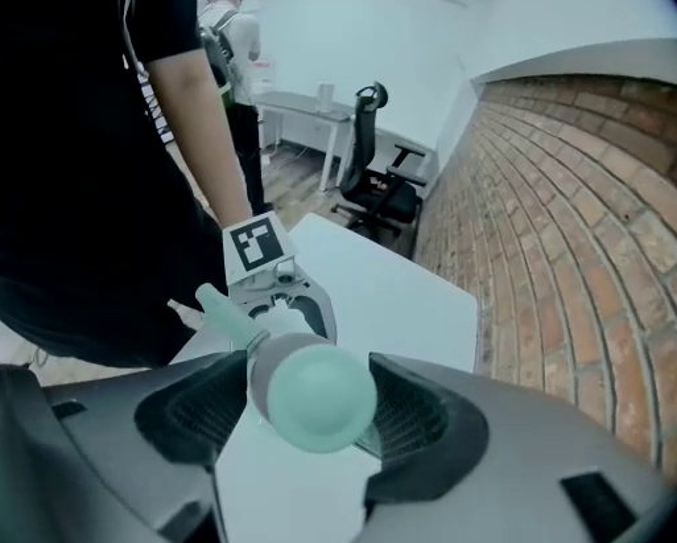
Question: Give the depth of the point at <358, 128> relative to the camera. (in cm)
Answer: 100.3 cm

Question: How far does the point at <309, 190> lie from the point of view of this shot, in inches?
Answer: 76.3 in

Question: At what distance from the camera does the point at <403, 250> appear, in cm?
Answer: 169.4 cm

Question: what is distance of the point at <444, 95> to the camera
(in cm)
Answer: 139.6 cm

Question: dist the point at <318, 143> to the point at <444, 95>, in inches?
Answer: 61.9 in

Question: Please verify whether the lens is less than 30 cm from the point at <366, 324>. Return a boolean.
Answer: false

